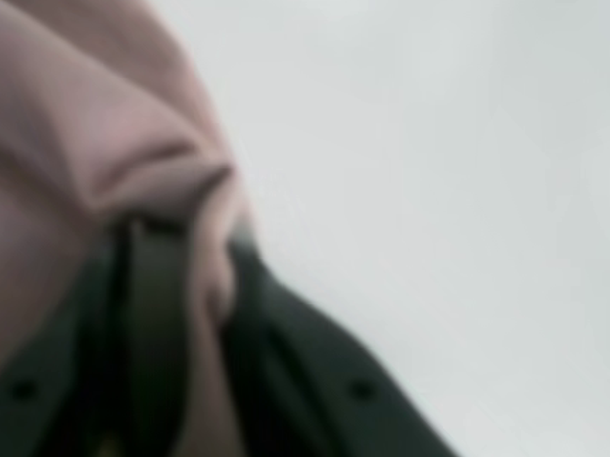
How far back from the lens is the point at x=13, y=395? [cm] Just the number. 7.9
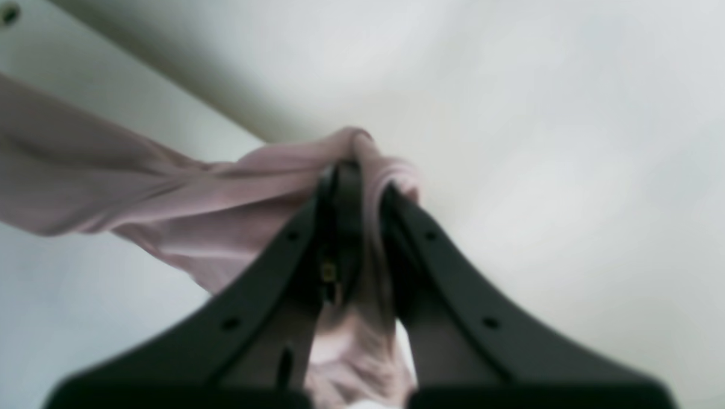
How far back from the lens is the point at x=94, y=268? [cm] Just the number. 44.9
